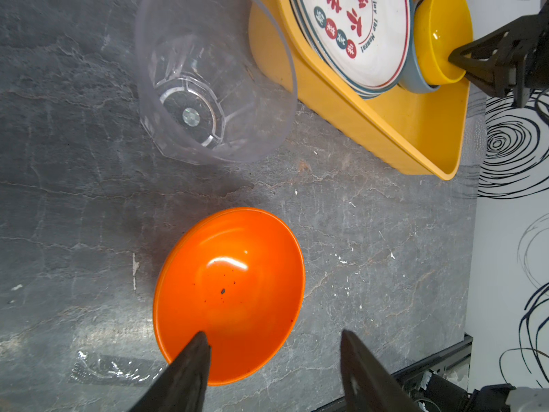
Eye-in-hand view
Operator: Distance from the jaw tips to the plastic bin at (407, 126) along the approach axis? Report lengths in millimeters. A rough figure will do.
Robot: 336 mm.
Operator: Teleop check — nudging the hand 53 mm forward, would it still be short of the orange bowl at (231, 284)?
Robot: Yes.
Operator: Alignment to the yellow bowl at (441, 22), two components please: lateral and vertical. Report lengths in millimeters. A rough figure will do.
Robot: 241 mm to the right; 164 mm up.
Operator: how far the top plate at (361, 30) from gripper fingers
Report lengths in millimeters. A rough figure will do.
Robot: 314 mm.
Operator: Does the orange bowl at (231, 284) appear on the left or right relative to the tool tip?
Robot: Left.
Operator: Does the end effector have to travel left to line up with the plastic bin at (407, 126)?
Robot: No.
Operator: What's the approach-axis offset to the yellow bowl at (441, 22) from the fingertips? Report lengths in millimeters. A rough figure will do.
Robot: 339 mm.
